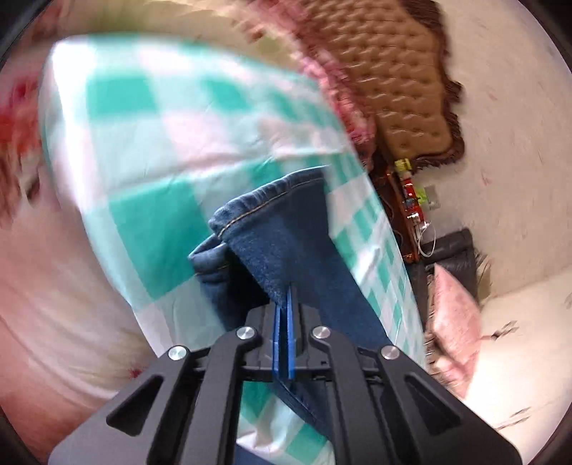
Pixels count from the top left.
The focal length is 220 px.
The distance from the camera to the surface at [373, 275] is 14.3 inches.
The distance from the camera to the checked cloth at [149, 135] is 4.7 inches.
The distance from the camera to the jeans at [286, 250] is 5.6 inches.
The distance from the camera to the surface at [433, 184] is 50.0 inches.
The distance from the camera to the surface at [316, 366] is 2.6 inches.
